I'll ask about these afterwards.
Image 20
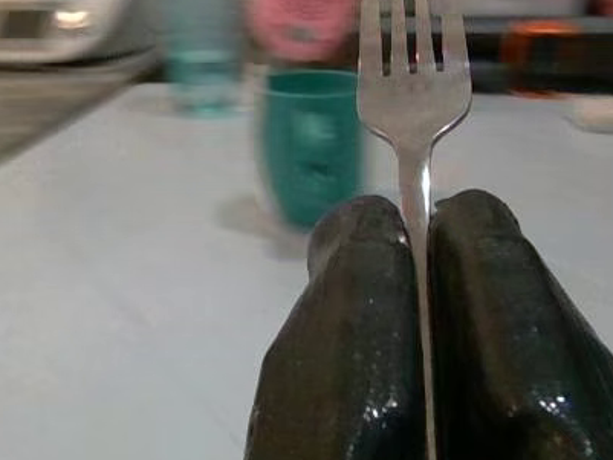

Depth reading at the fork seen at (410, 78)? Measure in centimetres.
about 12.4 cm
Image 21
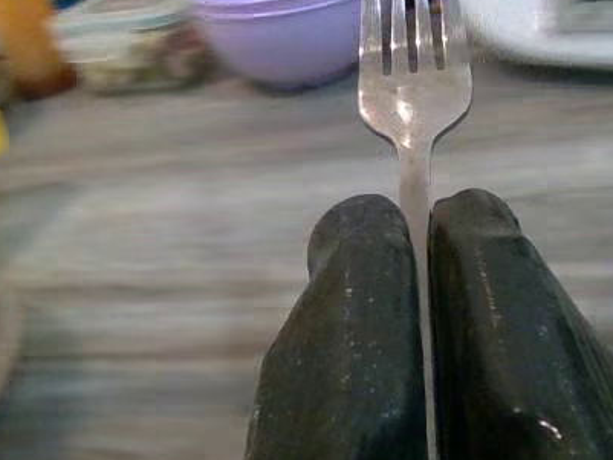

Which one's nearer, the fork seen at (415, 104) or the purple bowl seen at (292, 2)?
the fork
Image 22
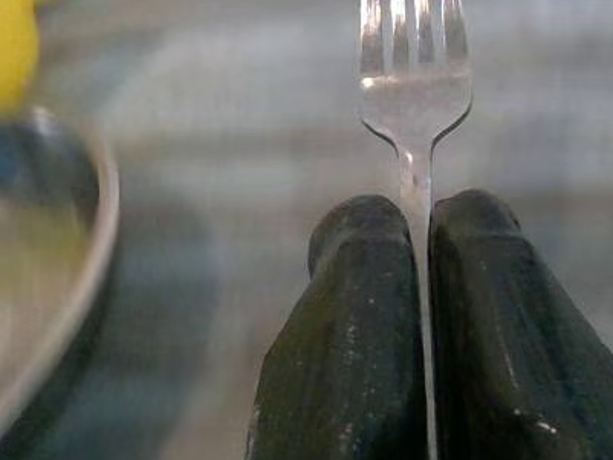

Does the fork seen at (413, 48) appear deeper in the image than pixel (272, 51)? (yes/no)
no
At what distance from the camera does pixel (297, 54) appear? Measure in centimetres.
about 23.0 cm
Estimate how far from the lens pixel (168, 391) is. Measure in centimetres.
about 13.4 cm
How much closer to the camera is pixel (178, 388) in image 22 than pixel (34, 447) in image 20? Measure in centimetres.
11.9 cm
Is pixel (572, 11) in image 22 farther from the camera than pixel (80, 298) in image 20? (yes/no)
no
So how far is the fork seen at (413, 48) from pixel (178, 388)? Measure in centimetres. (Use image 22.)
about 9.2 cm
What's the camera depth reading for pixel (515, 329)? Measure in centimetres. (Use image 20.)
about 6.3 cm
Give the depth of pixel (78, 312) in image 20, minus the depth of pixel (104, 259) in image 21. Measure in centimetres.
5.0 cm
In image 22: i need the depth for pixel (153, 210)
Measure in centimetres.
about 18.1 cm
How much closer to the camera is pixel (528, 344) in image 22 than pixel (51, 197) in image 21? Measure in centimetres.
28.7 cm
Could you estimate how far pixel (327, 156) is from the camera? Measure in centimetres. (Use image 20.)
about 36.3 cm
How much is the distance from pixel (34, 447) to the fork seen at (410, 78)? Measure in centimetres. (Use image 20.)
about 21.3 cm
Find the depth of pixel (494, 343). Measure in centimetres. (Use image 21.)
about 6.3 cm
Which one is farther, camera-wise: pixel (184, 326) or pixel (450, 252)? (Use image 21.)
pixel (184, 326)
